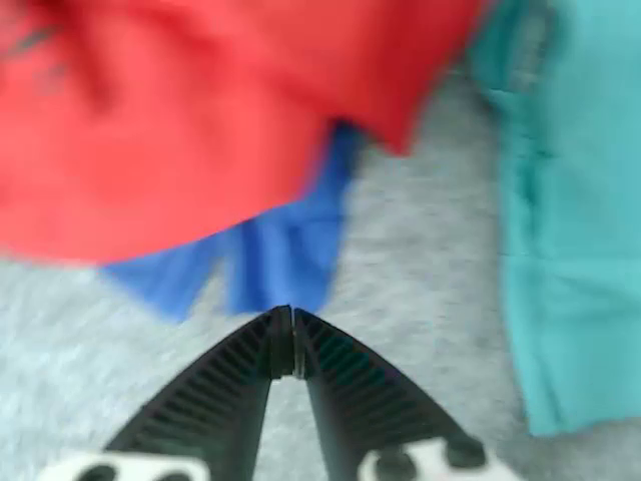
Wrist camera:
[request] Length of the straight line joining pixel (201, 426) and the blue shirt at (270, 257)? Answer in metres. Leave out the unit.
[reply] 0.102
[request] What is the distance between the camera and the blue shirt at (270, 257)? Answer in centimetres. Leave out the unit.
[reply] 18.3
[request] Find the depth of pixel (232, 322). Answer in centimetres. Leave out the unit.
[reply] 22.2
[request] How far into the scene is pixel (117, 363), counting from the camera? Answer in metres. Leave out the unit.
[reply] 0.231
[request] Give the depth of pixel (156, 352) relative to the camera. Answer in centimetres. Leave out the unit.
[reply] 22.9
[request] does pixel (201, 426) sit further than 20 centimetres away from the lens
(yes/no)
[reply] no
